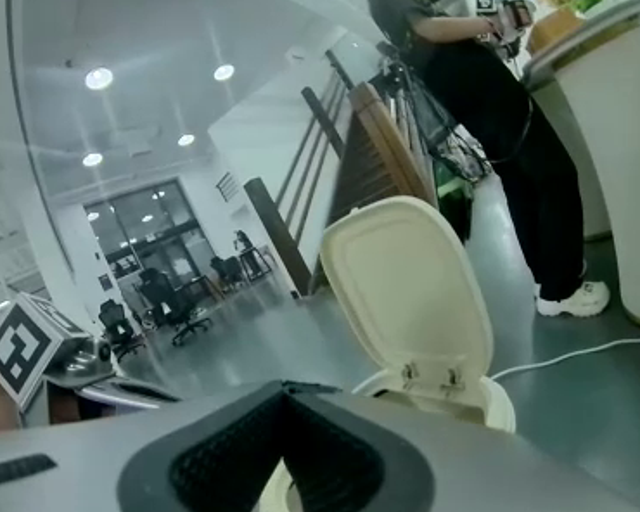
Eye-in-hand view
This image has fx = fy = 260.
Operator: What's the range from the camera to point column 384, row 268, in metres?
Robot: 0.332 m
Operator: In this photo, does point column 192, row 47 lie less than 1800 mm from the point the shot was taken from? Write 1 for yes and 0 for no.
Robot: 0
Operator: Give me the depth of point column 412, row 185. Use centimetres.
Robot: 177.0 cm
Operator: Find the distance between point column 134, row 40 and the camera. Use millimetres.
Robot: 2915 mm
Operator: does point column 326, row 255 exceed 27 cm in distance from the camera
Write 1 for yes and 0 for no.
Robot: 1
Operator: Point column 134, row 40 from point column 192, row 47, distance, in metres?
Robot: 1.120 m
